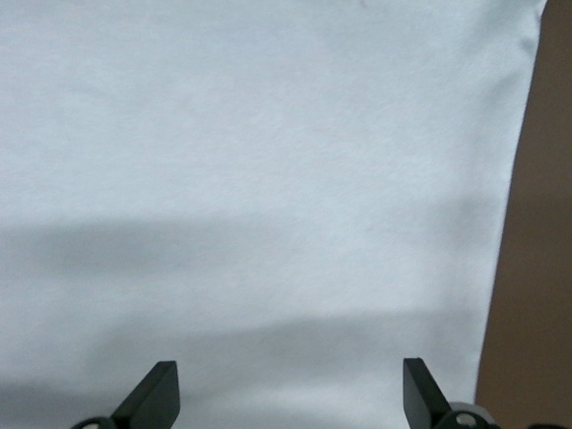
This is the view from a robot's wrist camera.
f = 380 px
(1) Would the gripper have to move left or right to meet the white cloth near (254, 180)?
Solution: Left.
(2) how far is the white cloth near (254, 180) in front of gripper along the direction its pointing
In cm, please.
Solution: 7 centimetres.
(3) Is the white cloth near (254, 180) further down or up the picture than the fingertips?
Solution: Up.
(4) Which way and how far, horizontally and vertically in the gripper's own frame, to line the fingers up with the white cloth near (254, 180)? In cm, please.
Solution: 2 centimetres to the left and 8 centimetres up.
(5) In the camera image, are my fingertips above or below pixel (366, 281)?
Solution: Below.
